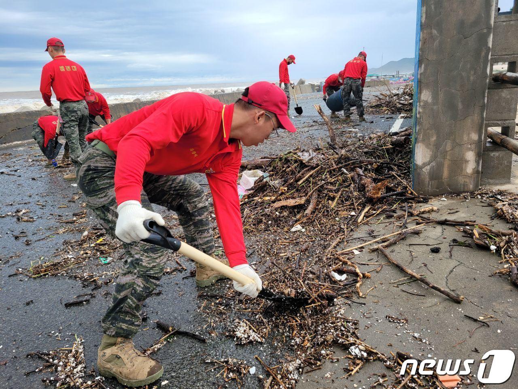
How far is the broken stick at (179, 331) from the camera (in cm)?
262.1
